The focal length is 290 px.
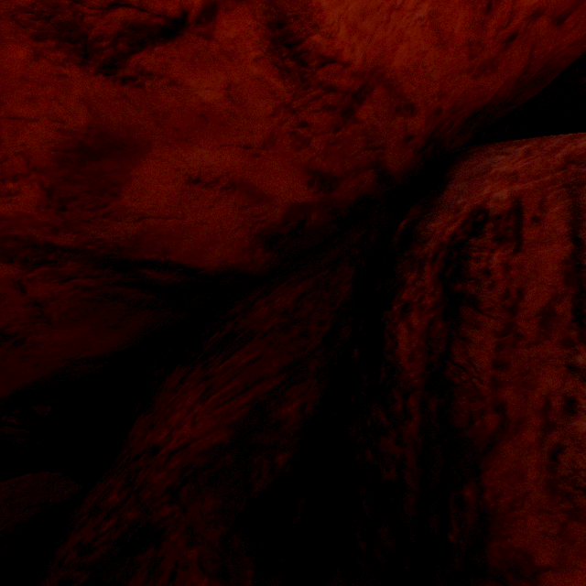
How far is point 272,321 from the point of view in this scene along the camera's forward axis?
256cm

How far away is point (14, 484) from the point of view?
7109 millimetres

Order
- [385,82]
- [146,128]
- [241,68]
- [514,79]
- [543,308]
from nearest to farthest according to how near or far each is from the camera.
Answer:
[543,308] → [241,68] → [146,128] → [385,82] → [514,79]

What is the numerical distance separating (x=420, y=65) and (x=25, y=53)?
2394 mm

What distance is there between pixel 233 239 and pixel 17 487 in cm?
920

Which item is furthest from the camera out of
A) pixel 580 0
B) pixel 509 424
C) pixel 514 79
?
pixel 514 79

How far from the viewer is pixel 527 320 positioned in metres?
1.39

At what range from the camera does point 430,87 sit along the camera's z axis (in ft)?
7.65

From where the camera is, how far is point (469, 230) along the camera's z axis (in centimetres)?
194

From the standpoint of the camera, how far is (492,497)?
3.46ft

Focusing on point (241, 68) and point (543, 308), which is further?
point (241, 68)

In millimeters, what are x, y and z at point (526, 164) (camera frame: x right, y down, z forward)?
(1901, -1050, 2391)

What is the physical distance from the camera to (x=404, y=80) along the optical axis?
2.17 metres

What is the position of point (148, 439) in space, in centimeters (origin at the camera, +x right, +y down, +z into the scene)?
(-119, 121, 241)

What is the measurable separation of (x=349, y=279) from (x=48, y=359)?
318cm

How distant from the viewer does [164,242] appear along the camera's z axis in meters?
2.42

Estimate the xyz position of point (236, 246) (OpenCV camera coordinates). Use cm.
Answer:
(-51, -42, 264)

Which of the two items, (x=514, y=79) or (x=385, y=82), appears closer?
(x=385, y=82)

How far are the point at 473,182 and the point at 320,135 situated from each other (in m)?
1.37

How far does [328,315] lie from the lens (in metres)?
2.35

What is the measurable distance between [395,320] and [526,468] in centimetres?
94

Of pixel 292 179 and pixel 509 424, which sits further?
pixel 292 179

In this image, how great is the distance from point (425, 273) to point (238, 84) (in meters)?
1.70
